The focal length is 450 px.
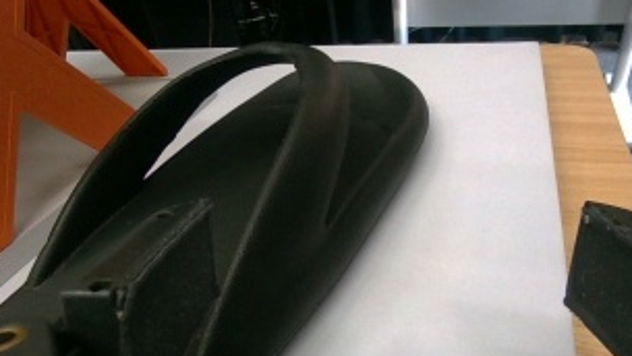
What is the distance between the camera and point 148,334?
0.230 feet

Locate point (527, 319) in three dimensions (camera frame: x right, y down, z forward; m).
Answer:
(0.073, 0.049, 0.148)

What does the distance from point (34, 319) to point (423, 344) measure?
117 mm

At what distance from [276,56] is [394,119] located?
0.220 ft

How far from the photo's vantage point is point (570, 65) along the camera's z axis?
1.152ft

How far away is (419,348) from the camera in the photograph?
0.15 metres

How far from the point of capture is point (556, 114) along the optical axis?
0.29 m

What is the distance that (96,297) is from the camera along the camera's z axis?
63mm

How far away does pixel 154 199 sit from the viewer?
0.645 ft

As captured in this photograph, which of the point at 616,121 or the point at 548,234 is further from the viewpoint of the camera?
the point at 616,121

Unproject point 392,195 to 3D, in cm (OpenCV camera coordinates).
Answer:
(3.5, 0.8, 20.0)

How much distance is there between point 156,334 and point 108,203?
0.422ft

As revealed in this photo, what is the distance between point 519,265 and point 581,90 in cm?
21.1

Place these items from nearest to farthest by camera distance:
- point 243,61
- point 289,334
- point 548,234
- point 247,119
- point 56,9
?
point 289,334 → point 548,234 → point 243,61 → point 247,119 → point 56,9

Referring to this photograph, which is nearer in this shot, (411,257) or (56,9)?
(411,257)

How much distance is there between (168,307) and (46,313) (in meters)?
0.02

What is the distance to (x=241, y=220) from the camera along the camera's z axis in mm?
185

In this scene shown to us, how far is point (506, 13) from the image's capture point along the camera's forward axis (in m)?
1.51

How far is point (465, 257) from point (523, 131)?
0.357 feet

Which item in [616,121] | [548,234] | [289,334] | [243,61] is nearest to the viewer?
[289,334]

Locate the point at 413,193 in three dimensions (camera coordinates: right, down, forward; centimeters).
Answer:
(4.7, 0.8, 21.6)

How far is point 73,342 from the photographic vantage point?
64 mm
